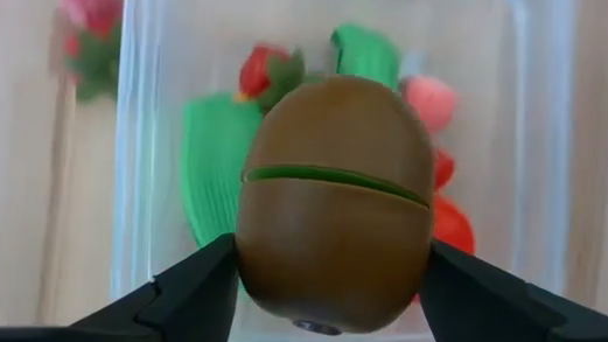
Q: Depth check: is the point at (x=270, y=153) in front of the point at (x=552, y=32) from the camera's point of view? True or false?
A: true
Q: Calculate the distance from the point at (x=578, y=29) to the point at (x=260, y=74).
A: 21.1 cm
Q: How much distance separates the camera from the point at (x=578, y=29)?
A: 24.4 cm
